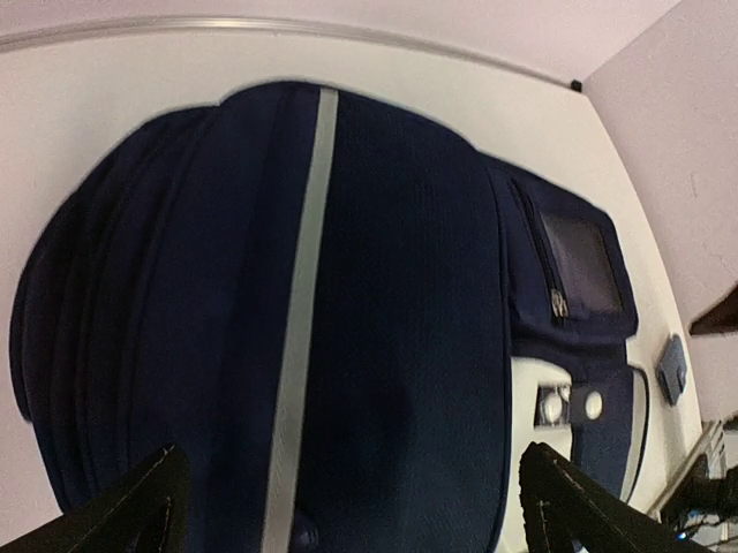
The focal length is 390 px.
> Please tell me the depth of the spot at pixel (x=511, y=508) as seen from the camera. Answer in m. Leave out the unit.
0.169
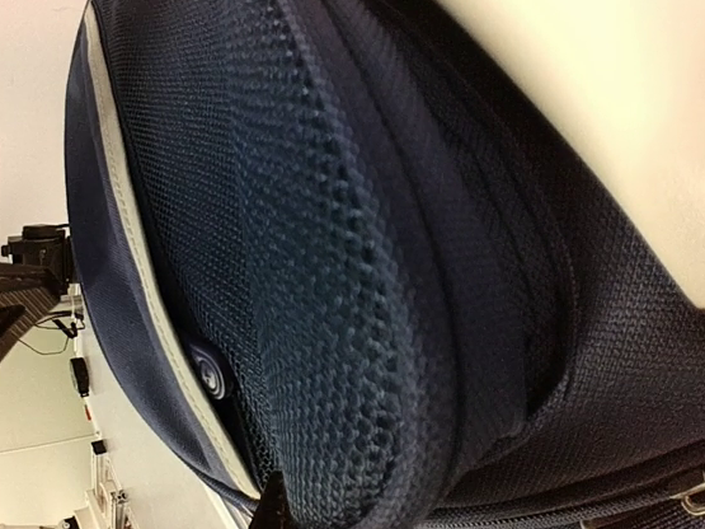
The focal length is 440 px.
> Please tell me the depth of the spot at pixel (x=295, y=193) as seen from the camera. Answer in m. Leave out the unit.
0.061
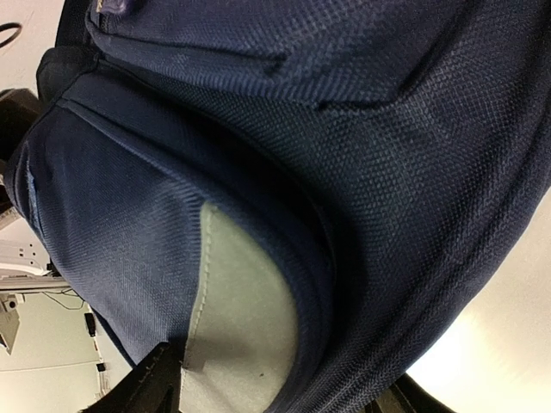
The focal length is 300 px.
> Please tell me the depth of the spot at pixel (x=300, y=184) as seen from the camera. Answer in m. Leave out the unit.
0.086
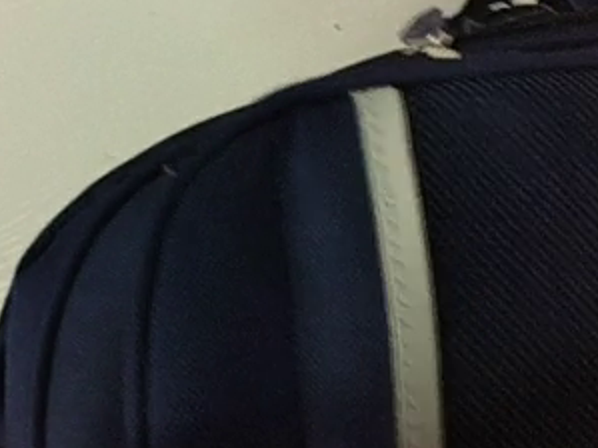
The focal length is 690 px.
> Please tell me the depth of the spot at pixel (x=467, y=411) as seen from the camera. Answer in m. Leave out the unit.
0.134
